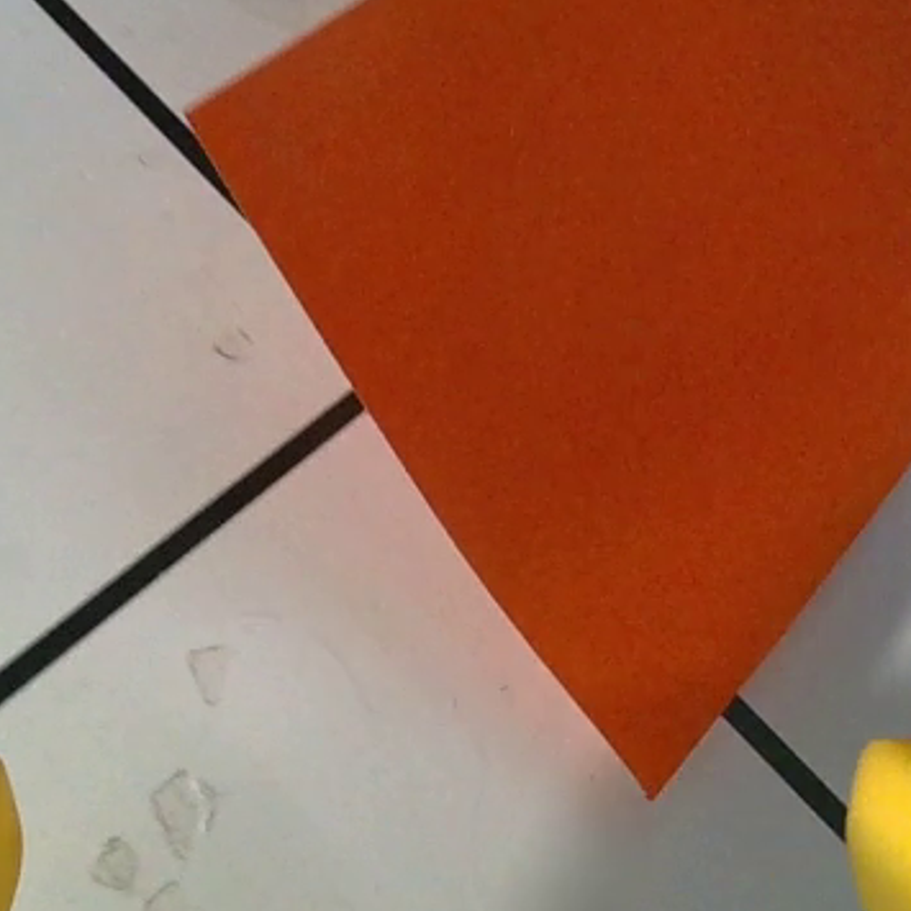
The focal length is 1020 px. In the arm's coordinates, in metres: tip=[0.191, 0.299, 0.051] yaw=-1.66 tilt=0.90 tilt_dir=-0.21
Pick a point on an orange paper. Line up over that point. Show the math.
Orange paper: at (658, 214)
Where the gripper would land: (381, 830)
Error right in the image ≈ 0.033 m
Error up in the image ≈ 0.072 m
Image right, in the arm's axes = (cos(yaw), sin(yaw)) = (cos(-1.66), sin(-1.66)) = (-0.089, -0.996)
Image up, in the arm's axes = (-sin(yaw), cos(yaw)) = (0.996, -0.089)
Move = error right × image right + error up × image up = 0.033 × (-0.089, -0.996) + 0.072 × (0.996, -0.089) = (0.069, -0.039) m
New position = tip + move = (0.191, 0.299) + (0.069, -0.039) = (0.260, 0.260) m
Length of the move = √(0.069² + (-0.039)²) = 0.079 m
Lined up before moving (within 0.02 m)? 0.079 ≥ 0.02, so no
